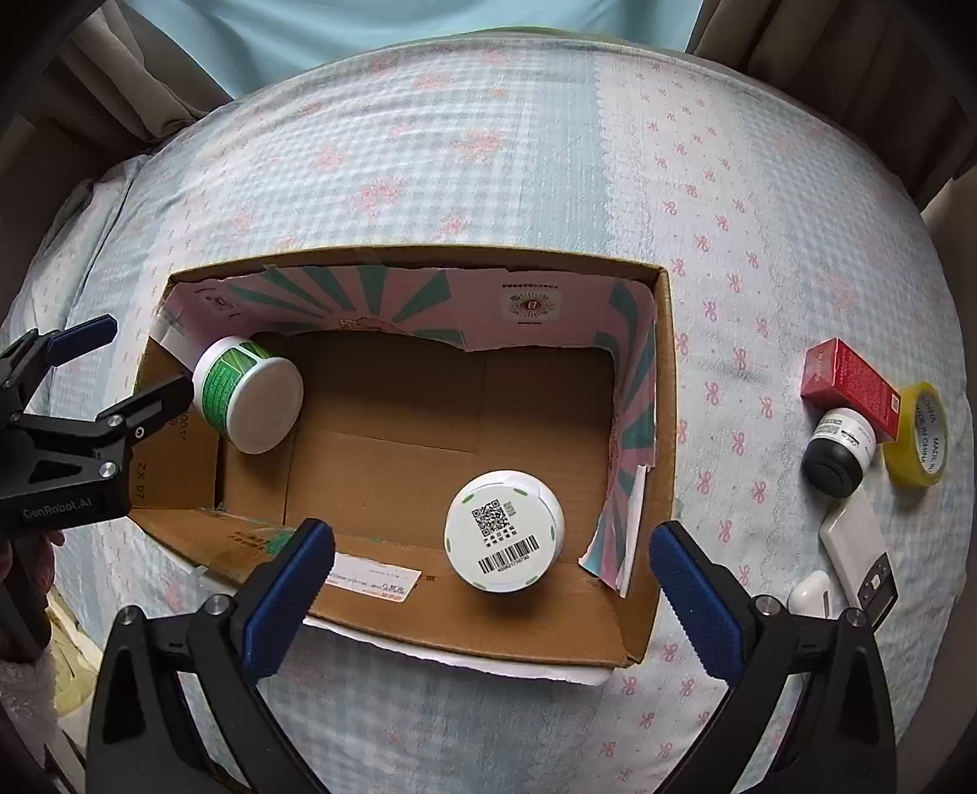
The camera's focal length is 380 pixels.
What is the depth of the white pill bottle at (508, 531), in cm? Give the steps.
Actual size ≈ 3.9 cm
Opposite edges: (444, 531), (563, 531)
Size in the image = 563 − 444 = 119 px
Distance = focal length × actual size ÷ size in the image = 380 × 3.9 ÷ 119 = 12.5 cm
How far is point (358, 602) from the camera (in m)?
0.137
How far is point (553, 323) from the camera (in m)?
0.187
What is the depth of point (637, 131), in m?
0.247
